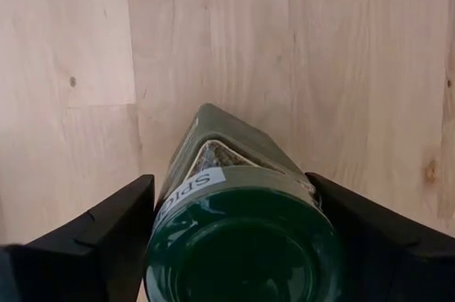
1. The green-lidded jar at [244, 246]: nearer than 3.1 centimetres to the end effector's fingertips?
no
